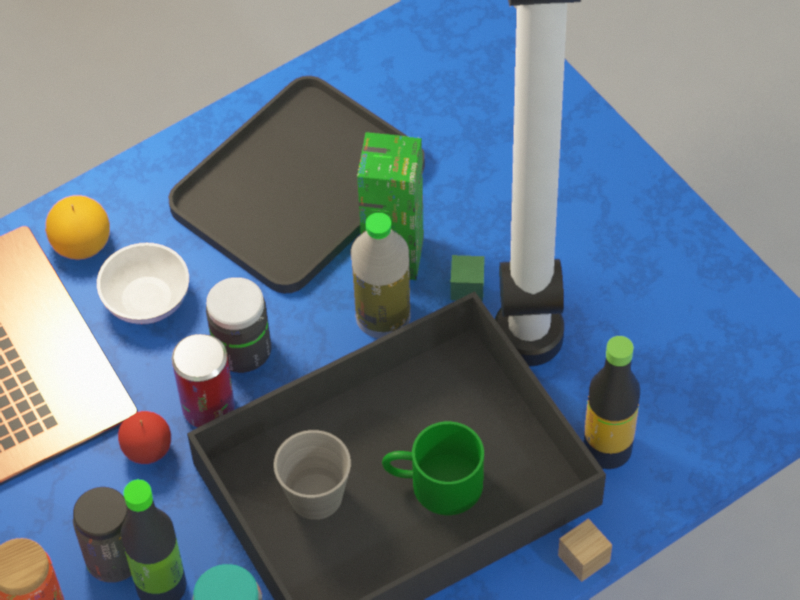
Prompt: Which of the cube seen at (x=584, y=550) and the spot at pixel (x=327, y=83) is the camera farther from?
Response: spot at pixel (x=327, y=83)

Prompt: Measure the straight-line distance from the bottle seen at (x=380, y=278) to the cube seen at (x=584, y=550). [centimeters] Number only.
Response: 41

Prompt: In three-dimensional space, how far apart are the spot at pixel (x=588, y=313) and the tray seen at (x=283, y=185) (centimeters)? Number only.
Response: 45

